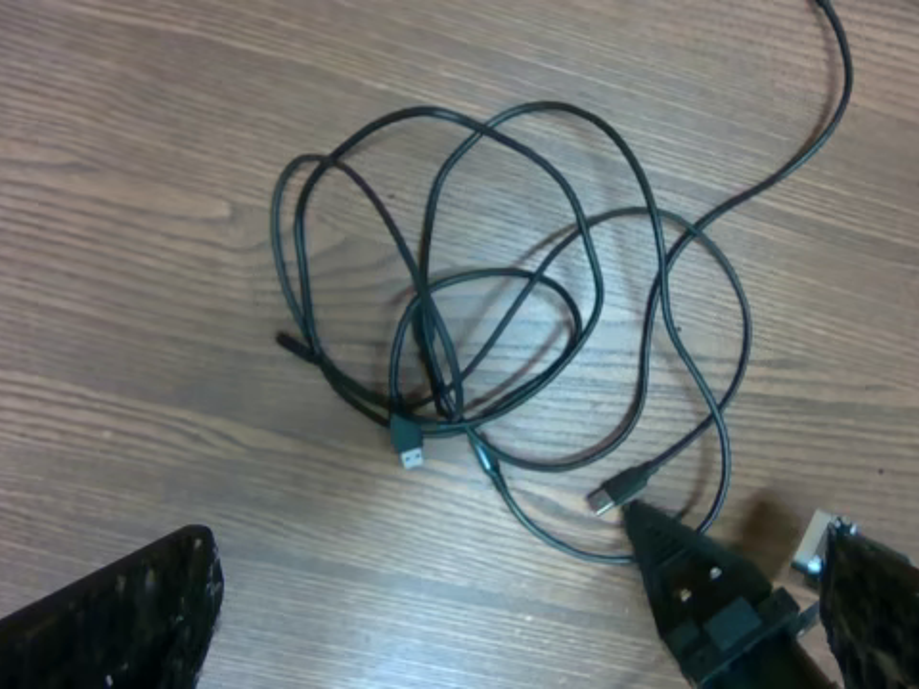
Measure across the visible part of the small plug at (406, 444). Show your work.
Real size ~ 3.1 cm
Endpoints: (405, 417), (408, 467)
Apparent size = sqrt((408 - 405)**2 + (467 - 417)**2) = 50 px
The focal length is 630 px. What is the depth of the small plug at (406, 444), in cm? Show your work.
Depth = focal length * real size / apparent size = 630 * 3.1 / 50 = 39.1 cm
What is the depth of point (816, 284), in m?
0.42
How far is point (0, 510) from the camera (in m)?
0.34
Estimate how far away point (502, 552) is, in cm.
39.1
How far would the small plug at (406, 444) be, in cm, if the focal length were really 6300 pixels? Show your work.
Depth = focal length * real size / apparent size = 6300 * 3.1 / 50 = 390.6 cm
